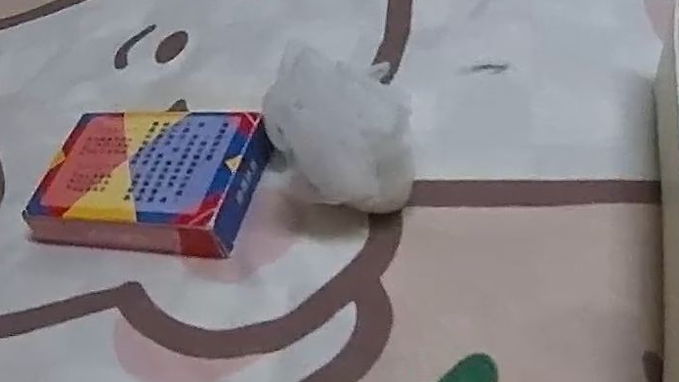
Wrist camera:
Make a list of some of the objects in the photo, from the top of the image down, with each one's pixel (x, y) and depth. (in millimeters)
crumpled white plastic bag: [342, 131], 237 mm
colorful card box: [183, 184], 262 mm

